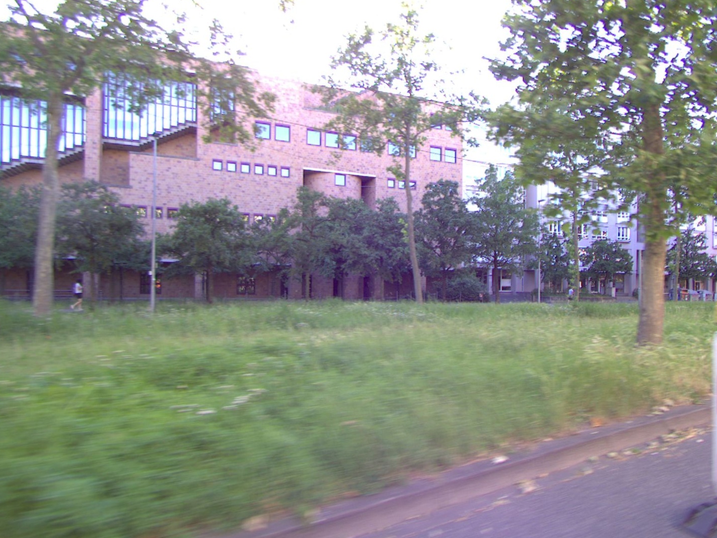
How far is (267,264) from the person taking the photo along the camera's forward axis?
41825 mm

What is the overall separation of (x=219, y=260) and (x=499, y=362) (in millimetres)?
27607

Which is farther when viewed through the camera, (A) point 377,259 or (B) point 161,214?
(B) point 161,214

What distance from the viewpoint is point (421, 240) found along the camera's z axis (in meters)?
36.2

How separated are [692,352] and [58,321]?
12.8m

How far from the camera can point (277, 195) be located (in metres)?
47.0

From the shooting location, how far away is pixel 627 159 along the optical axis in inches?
266

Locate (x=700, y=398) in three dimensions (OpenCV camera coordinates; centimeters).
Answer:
(404, 147, 555)

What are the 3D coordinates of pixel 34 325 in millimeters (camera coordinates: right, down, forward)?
(-7372, 1242, 11870)

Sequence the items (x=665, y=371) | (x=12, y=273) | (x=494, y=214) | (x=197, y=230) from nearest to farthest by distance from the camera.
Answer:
(x=665, y=371)
(x=197, y=230)
(x=494, y=214)
(x=12, y=273)

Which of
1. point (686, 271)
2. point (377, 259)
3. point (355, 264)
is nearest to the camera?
point (355, 264)

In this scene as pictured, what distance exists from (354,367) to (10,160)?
4614 cm

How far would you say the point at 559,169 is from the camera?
7.28 metres

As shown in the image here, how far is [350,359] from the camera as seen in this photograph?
20.5ft

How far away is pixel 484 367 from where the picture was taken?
5.02 m

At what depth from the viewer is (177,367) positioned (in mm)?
5369

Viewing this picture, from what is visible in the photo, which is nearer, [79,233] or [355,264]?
[79,233]

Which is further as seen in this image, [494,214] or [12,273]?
[12,273]

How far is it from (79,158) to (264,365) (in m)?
47.1

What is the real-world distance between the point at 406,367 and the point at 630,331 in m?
6.36

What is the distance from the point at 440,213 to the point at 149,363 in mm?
30367

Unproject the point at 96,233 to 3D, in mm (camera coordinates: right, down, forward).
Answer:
(-13446, -1736, 26743)

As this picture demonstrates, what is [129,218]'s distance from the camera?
79.5 feet
